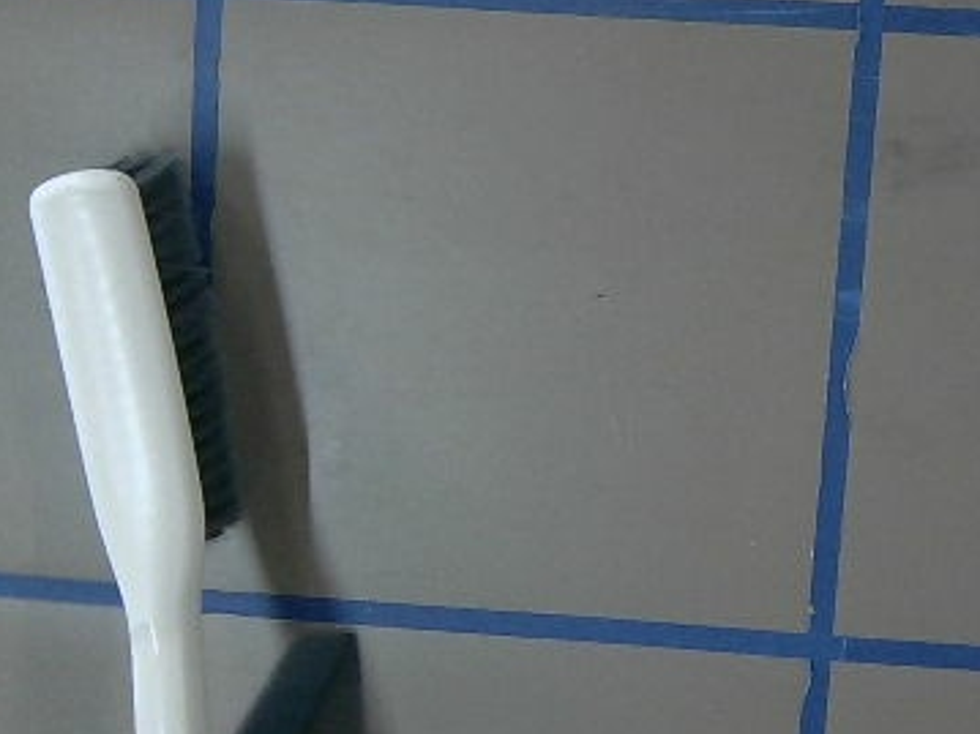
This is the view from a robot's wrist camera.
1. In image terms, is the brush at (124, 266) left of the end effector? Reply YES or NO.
YES
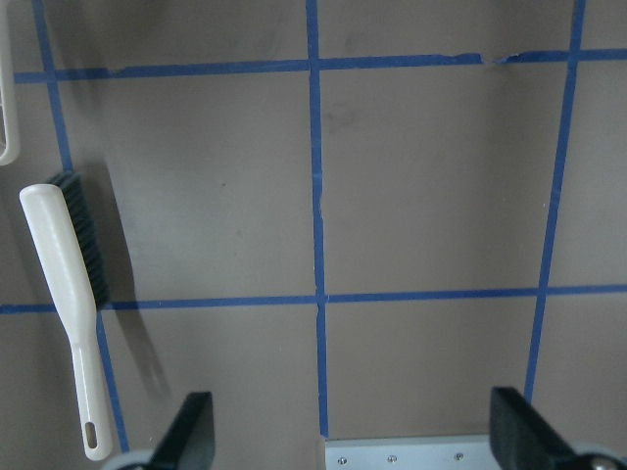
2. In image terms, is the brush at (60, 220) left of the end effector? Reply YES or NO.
YES
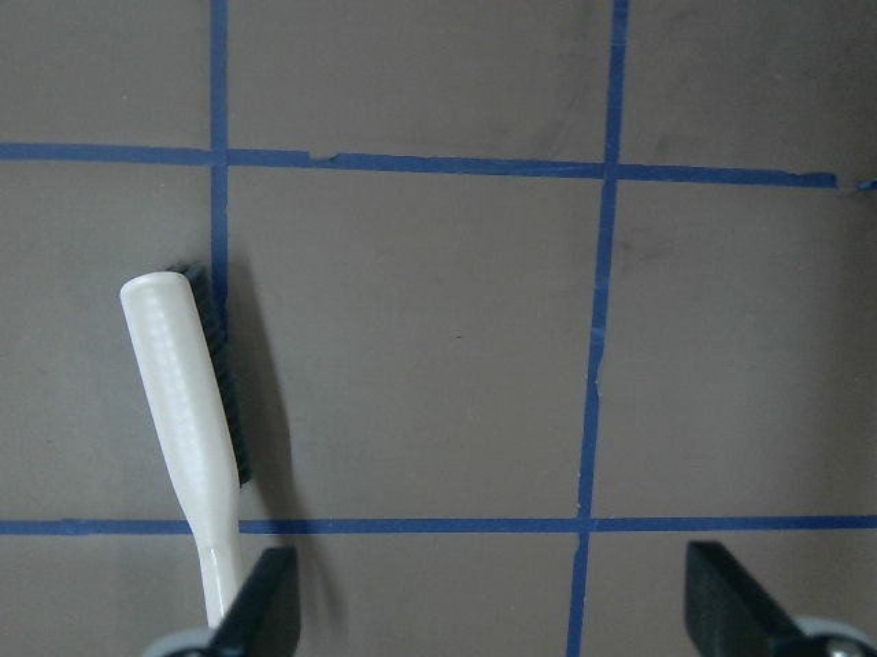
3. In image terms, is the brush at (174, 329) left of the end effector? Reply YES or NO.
YES
